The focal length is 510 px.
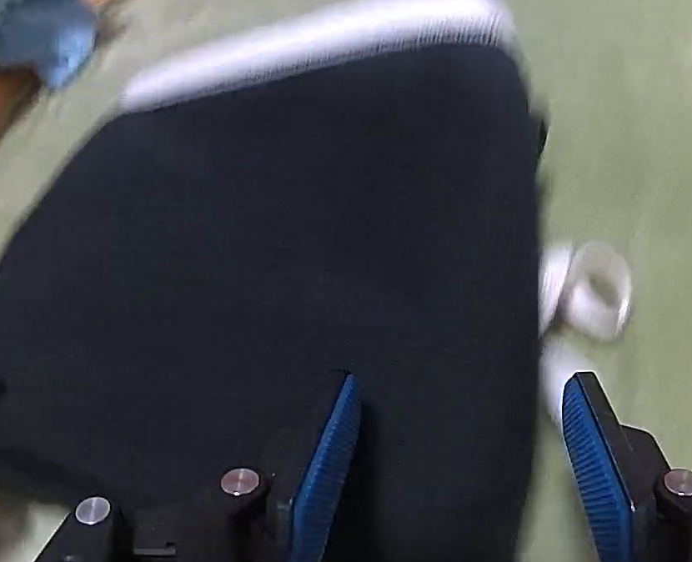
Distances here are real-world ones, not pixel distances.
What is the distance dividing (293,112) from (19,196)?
399 mm

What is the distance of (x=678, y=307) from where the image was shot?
16.9cm

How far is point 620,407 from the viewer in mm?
159

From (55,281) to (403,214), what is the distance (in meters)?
0.19

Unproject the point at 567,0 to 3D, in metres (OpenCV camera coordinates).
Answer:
(0.163, -0.220, 0.330)

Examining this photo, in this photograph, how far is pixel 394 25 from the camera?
8.96 inches

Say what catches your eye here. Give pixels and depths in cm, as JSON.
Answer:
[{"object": "pants", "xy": [283, 253], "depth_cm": 19.3}]

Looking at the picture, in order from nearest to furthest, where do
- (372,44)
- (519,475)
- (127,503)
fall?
(519,475), (127,503), (372,44)

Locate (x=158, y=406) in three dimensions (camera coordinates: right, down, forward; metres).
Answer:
(-0.070, 0.045, 0.177)

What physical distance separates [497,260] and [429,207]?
1.28 inches

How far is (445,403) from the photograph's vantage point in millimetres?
140

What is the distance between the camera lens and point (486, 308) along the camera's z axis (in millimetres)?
151

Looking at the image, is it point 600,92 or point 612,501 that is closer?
point 612,501

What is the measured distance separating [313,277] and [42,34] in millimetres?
733

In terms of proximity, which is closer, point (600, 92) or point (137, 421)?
point (137, 421)

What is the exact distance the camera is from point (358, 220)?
0.19m

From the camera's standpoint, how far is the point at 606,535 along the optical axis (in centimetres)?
7.2

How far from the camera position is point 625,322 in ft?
0.57
